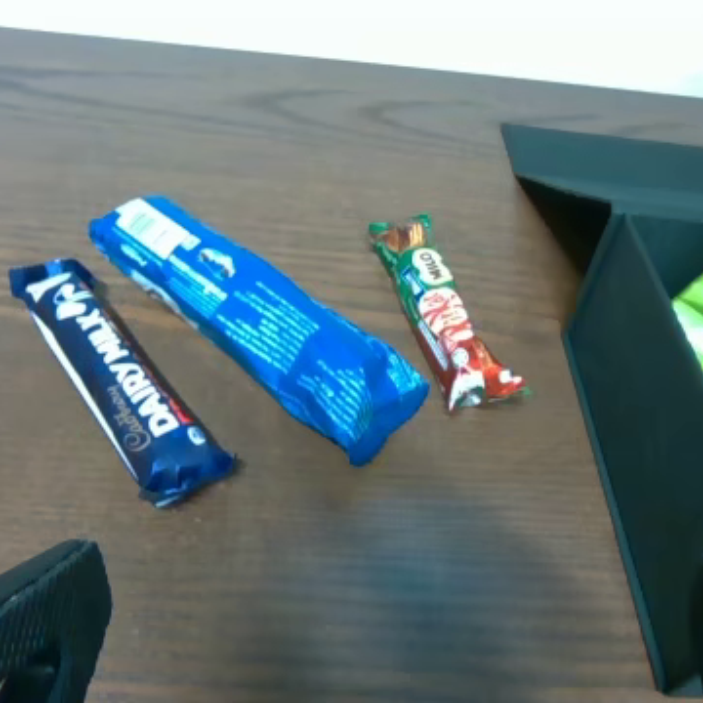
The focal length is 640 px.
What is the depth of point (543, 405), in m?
0.304
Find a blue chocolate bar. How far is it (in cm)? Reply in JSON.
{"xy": [342, 381], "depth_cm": 25.6}
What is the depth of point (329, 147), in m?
0.449
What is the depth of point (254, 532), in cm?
24.1
